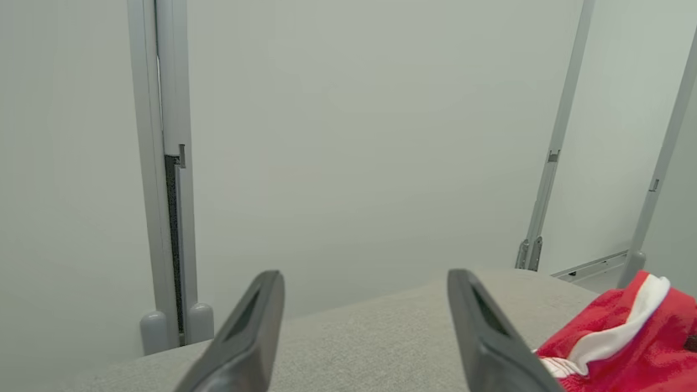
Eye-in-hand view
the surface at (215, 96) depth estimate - 25.0 inches
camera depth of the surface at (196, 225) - 25.8 inches
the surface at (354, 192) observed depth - 31.8 inches
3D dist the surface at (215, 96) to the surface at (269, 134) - 3.9 inches
